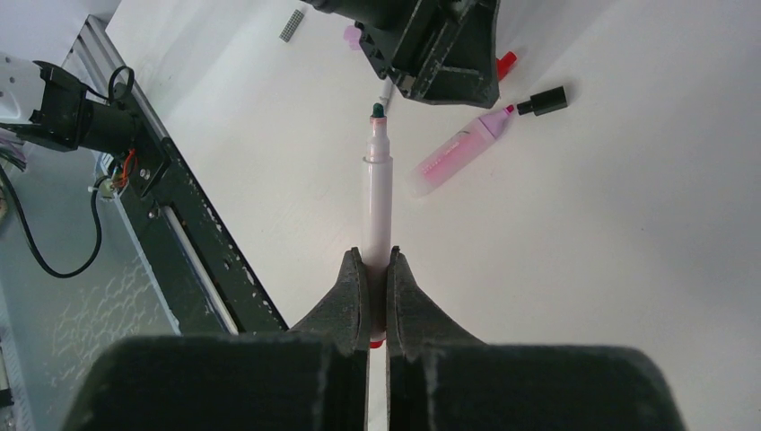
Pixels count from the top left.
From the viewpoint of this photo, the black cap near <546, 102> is 27.7cm away.
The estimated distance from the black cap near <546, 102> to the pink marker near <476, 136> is 5.3cm.
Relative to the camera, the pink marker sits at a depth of 29.5cm.
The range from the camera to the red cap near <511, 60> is 29.6cm.
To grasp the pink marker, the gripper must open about 2.3cm.
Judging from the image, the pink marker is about 10.1cm long.
